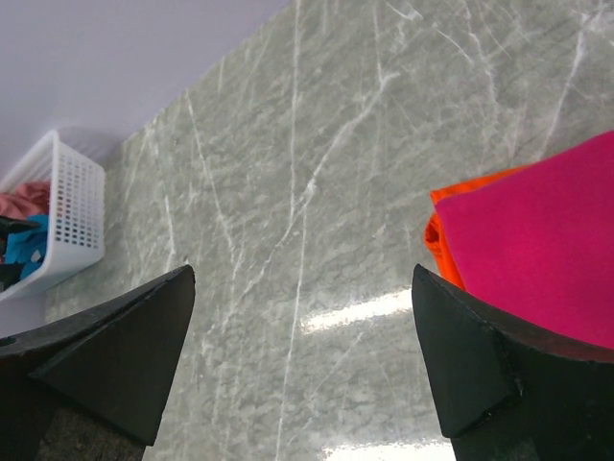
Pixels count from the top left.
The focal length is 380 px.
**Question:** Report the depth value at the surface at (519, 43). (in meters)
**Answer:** approx. 0.319 meters

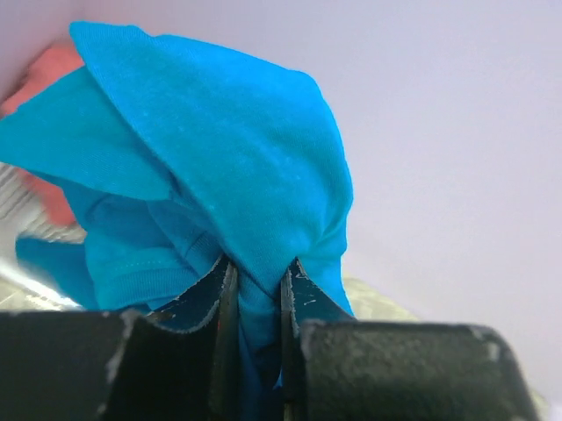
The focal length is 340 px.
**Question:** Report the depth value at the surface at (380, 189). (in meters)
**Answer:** approx. 0.426 meters

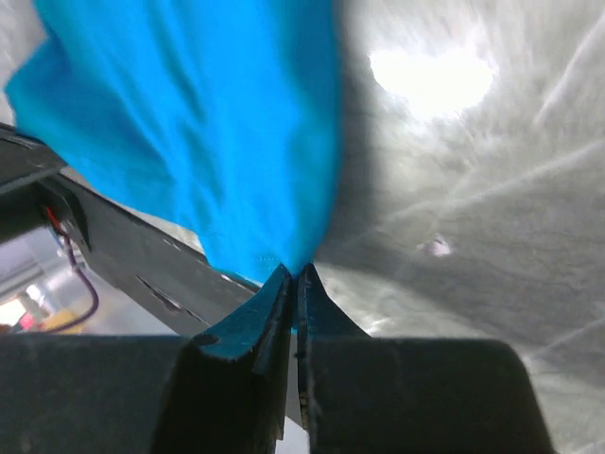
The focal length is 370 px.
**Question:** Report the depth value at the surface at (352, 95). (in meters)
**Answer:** approx. 0.119 meters

